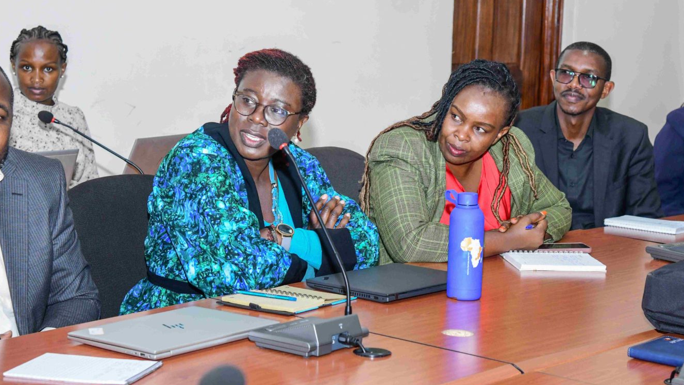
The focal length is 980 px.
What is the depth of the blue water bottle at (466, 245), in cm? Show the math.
Edges: (464, 192), (466, 300)
True size across the view ≈ 22.9 cm
Size in pixels = √((466 − 464)² + (300 − 192)²) = 108 px
Depth = focal length × true size ÷ size in pixels = 980 × 22.9 ÷ 108 = 207.8 cm
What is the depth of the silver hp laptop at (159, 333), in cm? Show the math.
Edges: (69, 338), (276, 321)
True size across the view ≈ 36.7 cm
Size in pixels = √((276 − 69)² + (338 − 321)²) = 208 px
Depth = focal length × true size ÷ size in pixels = 980 × 36.7 ÷ 208 = 172.9 cm
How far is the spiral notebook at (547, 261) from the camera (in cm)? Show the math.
Edges: (505, 260), (600, 262)
True size across the view ≈ 23.9 cm
Size in pixels = √((600 − 505)² + (262 − 260)²) = 95 px
Depth = focal length × true size ÷ size in pixels = 980 × 23.9 ÷ 95 = 246.5 cm
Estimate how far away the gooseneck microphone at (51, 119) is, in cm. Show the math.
Edges: (38, 112), (142, 174)
True size across the view ≈ 38.1 cm
Size in pixels = √((142 − 38)² + (174 − 112)²) = 121 px
Depth = focal length × true size ÷ size in pixels = 980 × 38.1 ÷ 121 = 308.6 cm
